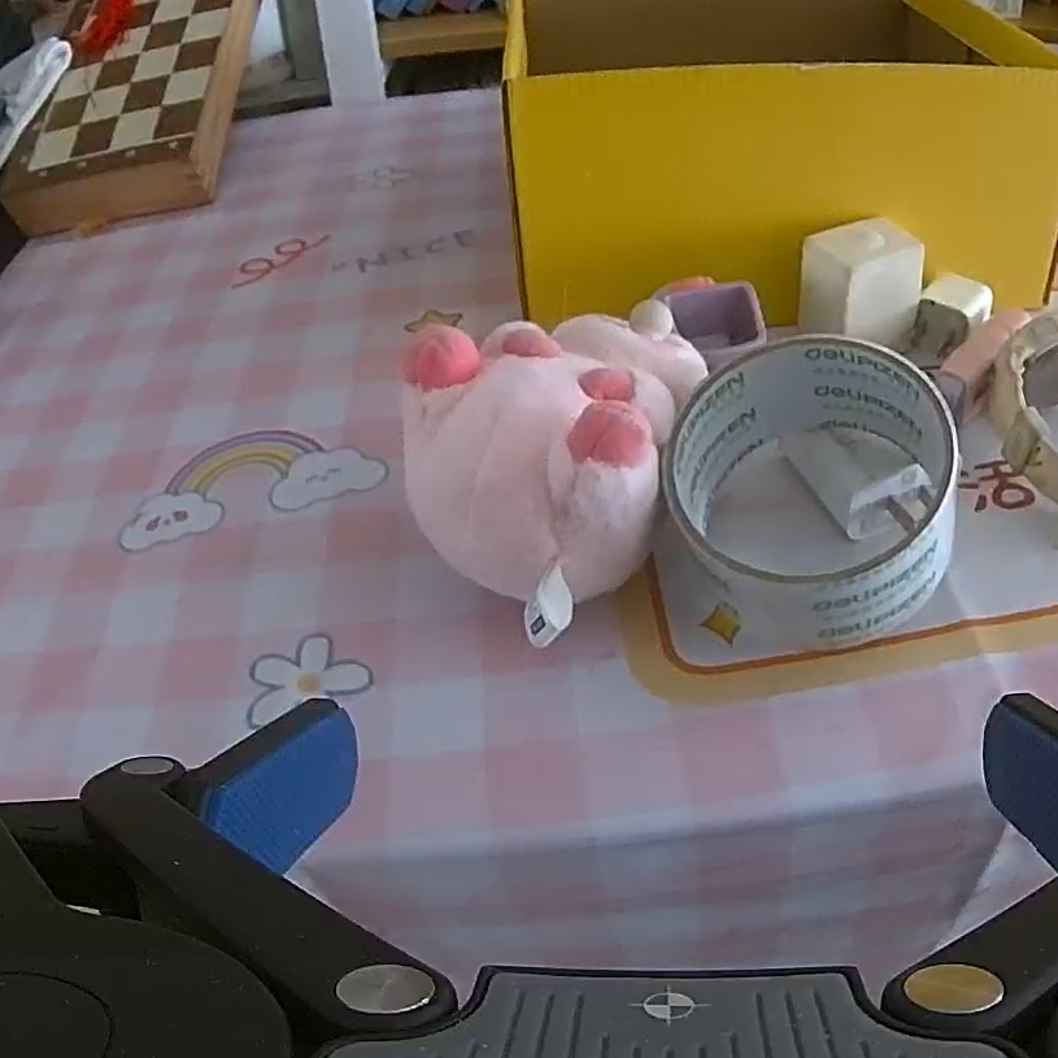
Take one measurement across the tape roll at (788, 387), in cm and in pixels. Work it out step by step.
True span ≈ 9.1 cm
Edges: (798, 646), (821, 335)
Span in the image = √((821 − 798)² + (646 − 335)²) = 312 px
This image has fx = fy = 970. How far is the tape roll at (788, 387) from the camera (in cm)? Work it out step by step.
Depth = focal length × true span / span in the image = 970 × 9.1 / 312 = 28.3 cm
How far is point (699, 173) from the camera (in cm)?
35.9
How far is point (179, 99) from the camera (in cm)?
51.6
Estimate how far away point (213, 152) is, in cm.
53.4
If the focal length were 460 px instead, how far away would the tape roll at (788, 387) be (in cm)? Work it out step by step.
Depth = focal length × true span / span in the image = 460 × 9.1 / 312 = 13.4 cm
